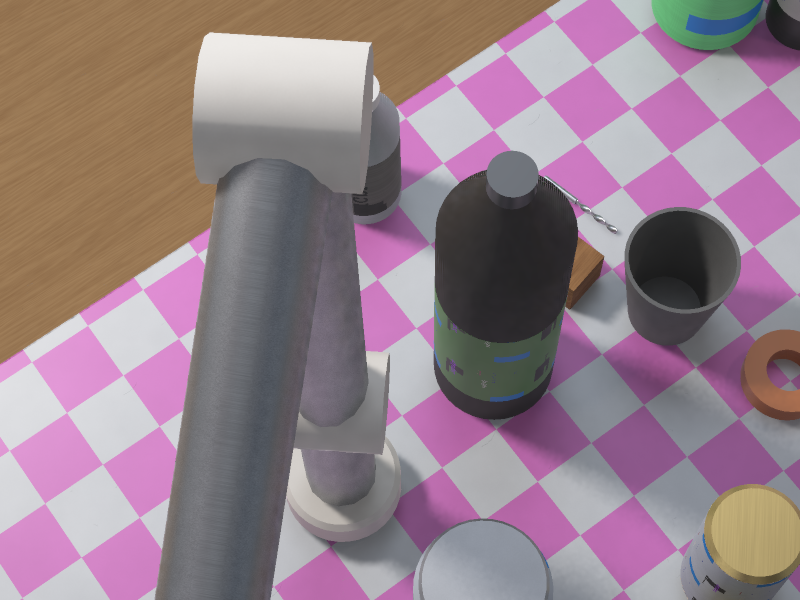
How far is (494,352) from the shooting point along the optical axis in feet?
3.804

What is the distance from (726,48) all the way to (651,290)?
0.727ft

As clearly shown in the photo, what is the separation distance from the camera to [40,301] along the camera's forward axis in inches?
84.60

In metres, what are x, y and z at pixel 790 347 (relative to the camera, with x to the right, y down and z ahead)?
(0.284, 0.035, 1.284)

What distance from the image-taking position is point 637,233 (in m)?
1.243

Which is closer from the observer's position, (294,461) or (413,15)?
(294,461)

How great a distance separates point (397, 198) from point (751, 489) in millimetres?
365

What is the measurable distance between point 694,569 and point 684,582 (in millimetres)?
45

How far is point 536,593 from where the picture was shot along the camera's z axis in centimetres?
109.3

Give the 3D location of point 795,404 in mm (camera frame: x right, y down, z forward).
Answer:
(284, 75, 1267)

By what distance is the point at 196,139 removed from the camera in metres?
0.720

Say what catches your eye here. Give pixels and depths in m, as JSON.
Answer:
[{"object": "can", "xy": [743, 546], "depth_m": 1.123}]

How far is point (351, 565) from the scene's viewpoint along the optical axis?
4.088 ft

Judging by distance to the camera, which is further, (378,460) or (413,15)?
(413,15)

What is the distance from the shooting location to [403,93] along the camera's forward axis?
2253 millimetres

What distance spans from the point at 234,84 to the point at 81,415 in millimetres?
624

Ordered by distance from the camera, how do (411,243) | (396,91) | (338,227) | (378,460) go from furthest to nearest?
(396,91)
(411,243)
(378,460)
(338,227)

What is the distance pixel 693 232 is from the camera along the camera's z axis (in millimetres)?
1265
